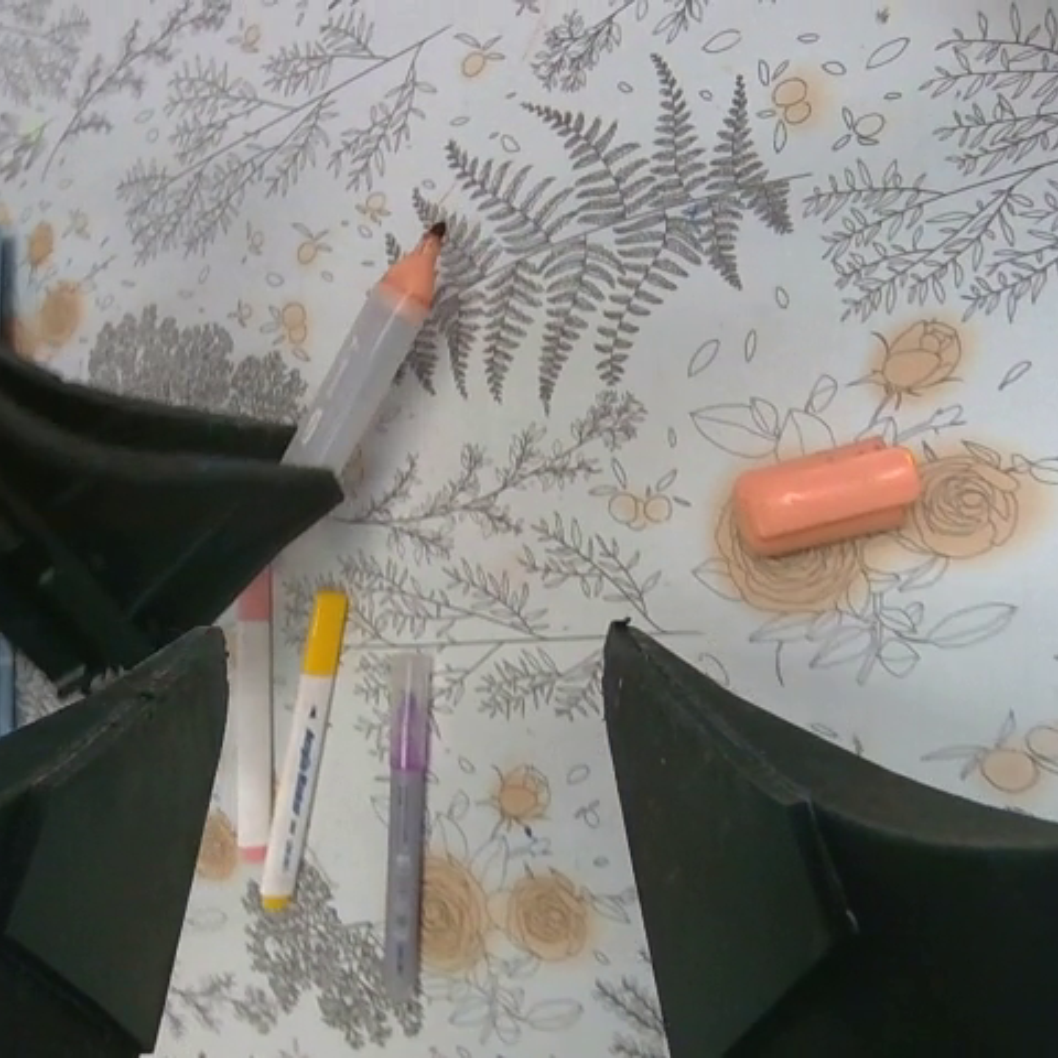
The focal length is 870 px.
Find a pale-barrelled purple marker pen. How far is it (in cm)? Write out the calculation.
Pixel: (411, 673)
Edge pixels: (403, 999), (411, 655)
Size in pixels = sqrt((411 - 403)^2 + (999 - 655)^2) = 344 px
Real size: about 12.3 cm
Depth = focal length * real size / size in pixels = 870 * 12.3 / 344 = 31.1 cm
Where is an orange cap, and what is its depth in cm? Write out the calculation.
Pixel: (856, 490)
Edge pixels: (817, 454), (837, 540)
Size in pixels = sqrt((837 - 817)^2 + (540 - 454)^2) = 88 px
Real size: about 2.3 cm
Depth = focal length * real size / size in pixels = 870 * 2.3 / 88 = 22.7 cm
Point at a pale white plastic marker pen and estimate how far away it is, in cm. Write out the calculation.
Pixel: (331, 607)
Edge pixels: (273, 908), (335, 592)
Size in pixels = sqrt((335 - 273)^2 + (908 - 592)^2) = 322 px
Real size: about 12.2 cm
Depth = focal length * real size / size in pixels = 870 * 12.2 / 322 = 33.0 cm
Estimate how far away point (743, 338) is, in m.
0.25
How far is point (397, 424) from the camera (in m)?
0.31
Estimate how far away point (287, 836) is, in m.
0.32
